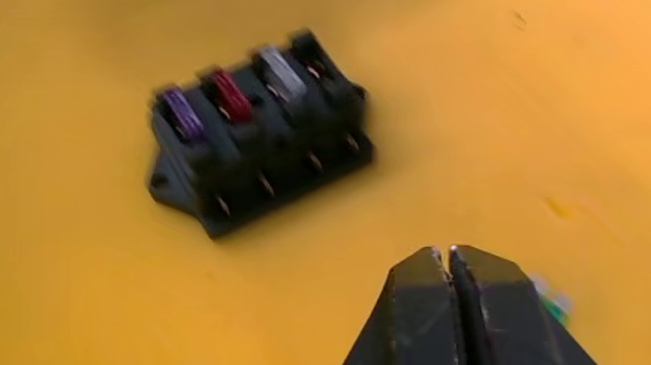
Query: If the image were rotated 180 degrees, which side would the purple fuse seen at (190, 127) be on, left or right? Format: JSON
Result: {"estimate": "right"}
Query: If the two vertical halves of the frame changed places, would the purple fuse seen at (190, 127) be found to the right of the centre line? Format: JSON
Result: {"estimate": "yes"}
